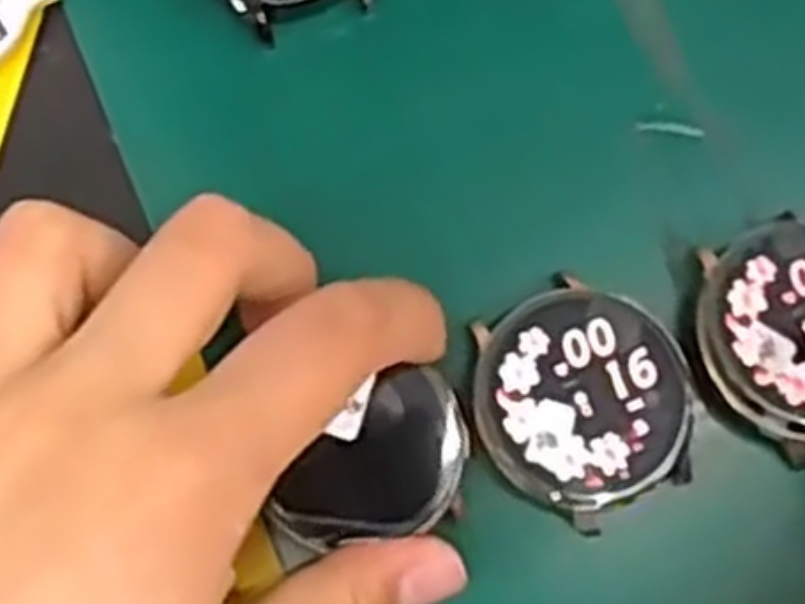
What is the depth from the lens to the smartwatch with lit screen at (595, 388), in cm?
26.0
